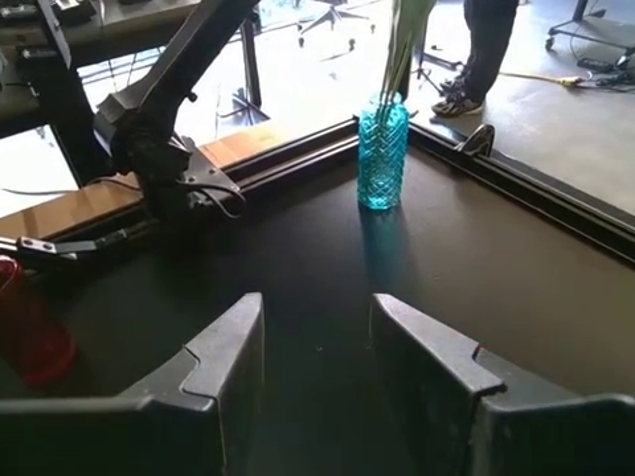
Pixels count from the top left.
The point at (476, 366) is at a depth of 70 mm.
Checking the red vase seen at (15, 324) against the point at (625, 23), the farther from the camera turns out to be the point at (625, 23).
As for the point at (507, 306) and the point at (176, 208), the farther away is the point at (176, 208).
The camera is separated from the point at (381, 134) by 482 mm.
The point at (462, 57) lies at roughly 3081 mm from the camera.
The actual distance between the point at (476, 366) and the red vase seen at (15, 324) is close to 369 mm.
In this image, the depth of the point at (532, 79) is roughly 2817 mm.
